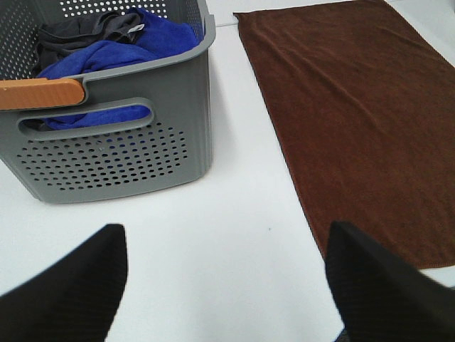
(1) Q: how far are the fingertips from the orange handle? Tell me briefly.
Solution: 240 millimetres away.
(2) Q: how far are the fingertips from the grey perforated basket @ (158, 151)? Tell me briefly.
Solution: 276 millimetres away.
